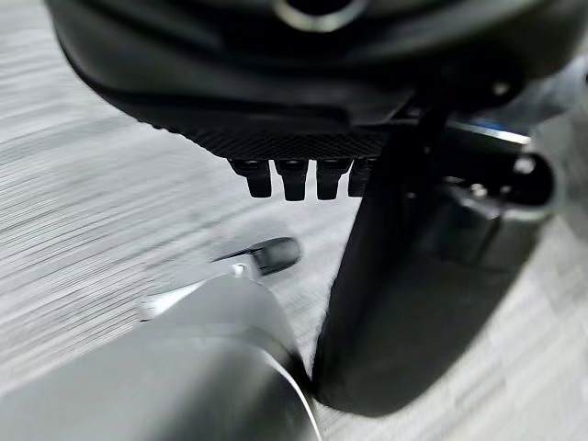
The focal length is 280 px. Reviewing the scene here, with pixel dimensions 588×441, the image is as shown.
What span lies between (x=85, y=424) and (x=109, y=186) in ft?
1.883

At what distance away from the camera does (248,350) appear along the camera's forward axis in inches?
4.23

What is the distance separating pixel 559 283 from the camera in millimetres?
801

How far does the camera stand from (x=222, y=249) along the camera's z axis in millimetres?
579

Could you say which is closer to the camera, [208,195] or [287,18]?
[287,18]

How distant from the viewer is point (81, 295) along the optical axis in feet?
1.662

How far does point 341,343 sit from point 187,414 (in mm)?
69

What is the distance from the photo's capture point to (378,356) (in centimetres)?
6.0

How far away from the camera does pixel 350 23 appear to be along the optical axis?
0.039m

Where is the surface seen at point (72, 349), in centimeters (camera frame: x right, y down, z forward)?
(-42.4, 20.9, 49.4)

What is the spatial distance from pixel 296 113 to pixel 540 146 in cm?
113.6

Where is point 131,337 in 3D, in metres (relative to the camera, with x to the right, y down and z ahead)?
(-0.080, 0.048, 0.126)

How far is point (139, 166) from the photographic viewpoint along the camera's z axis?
559 mm

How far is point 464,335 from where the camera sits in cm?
4.9

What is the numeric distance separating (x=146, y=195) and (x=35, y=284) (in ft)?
0.798

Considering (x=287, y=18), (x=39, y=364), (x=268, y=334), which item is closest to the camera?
(x=287, y=18)

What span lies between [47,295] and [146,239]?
7.39 inches

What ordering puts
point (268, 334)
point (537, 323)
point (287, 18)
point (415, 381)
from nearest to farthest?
point (287, 18)
point (415, 381)
point (268, 334)
point (537, 323)

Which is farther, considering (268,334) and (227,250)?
(227,250)

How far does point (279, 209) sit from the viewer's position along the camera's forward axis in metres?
0.626

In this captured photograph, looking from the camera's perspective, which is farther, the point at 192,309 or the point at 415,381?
the point at 192,309

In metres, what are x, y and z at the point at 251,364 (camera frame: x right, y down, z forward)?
(-0.021, 0.049, 0.103)

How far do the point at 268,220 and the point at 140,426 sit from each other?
1.755ft
